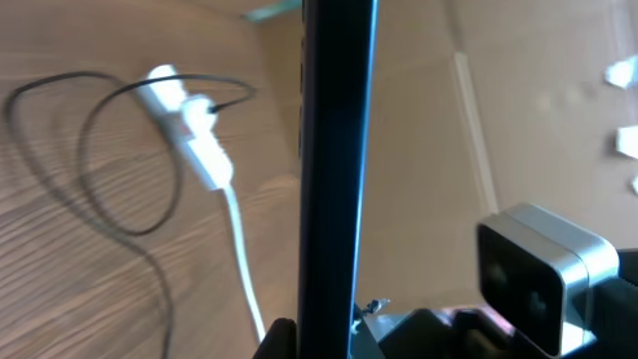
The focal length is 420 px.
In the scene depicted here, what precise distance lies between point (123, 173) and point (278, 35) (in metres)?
0.647

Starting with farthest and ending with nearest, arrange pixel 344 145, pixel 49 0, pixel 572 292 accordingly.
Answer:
pixel 49 0 → pixel 572 292 → pixel 344 145

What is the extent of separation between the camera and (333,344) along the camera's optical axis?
0.070 m

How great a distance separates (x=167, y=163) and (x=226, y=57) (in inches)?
13.76

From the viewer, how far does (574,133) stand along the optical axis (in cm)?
93.3

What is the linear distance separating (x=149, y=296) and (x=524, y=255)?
1.516 ft

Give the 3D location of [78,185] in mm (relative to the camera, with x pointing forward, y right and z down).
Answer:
(437, -258, 6)

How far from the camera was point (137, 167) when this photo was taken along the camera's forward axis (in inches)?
20.97

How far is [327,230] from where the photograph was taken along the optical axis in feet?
0.213

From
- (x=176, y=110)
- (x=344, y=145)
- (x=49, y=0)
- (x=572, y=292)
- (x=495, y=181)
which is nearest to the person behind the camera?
(x=344, y=145)

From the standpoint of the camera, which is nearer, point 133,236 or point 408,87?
point 133,236

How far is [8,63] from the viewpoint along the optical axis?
396 mm

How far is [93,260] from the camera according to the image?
0.434m

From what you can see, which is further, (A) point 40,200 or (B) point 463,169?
(B) point 463,169

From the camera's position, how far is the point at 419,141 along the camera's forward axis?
1007 millimetres

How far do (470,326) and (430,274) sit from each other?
0.907m

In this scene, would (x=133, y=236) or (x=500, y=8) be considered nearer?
(x=133, y=236)

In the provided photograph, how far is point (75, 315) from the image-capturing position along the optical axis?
0.397 meters

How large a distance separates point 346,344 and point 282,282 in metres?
0.807

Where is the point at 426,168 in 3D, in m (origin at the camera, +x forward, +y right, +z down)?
(1.015, 0.256, -0.026)

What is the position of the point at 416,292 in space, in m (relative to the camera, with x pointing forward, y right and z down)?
(1.080, 0.249, 0.291)

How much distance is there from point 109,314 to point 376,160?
28.72 inches

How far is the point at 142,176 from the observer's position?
1.760 feet
